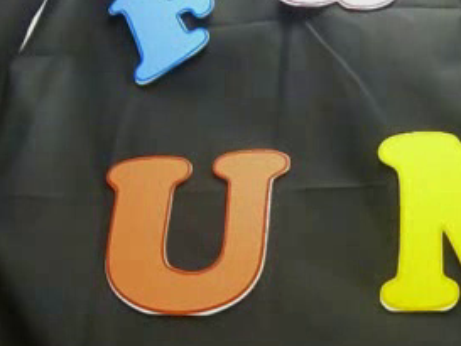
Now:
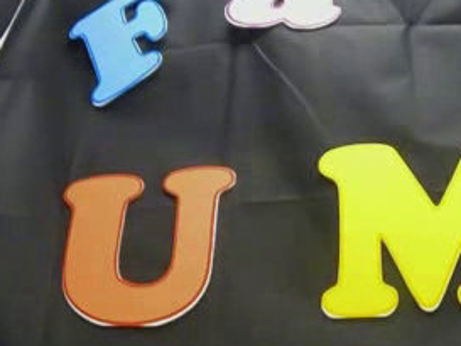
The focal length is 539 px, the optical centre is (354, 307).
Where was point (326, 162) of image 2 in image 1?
[386, 150]
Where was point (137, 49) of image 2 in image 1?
[182, 27]
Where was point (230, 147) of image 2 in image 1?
[283, 131]
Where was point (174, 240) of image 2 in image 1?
[225, 226]
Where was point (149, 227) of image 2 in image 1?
[198, 212]
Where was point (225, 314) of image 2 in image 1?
[279, 304]
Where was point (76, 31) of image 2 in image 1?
[116, 7]
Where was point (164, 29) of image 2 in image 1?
[211, 6]
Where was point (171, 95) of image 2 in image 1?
[219, 75]
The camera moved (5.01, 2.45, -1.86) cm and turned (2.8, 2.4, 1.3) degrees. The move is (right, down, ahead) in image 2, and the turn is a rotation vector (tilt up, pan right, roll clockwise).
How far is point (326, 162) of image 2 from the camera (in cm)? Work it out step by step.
Match in image 1: (386, 150)
Lens distortion: too large to triangulate
Estimated depth ≈ 77.8 cm
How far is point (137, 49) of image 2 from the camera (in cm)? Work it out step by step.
Match in image 1: (182, 27)
Lens distortion: too large to triangulate
Estimated depth ≈ 82.3 cm
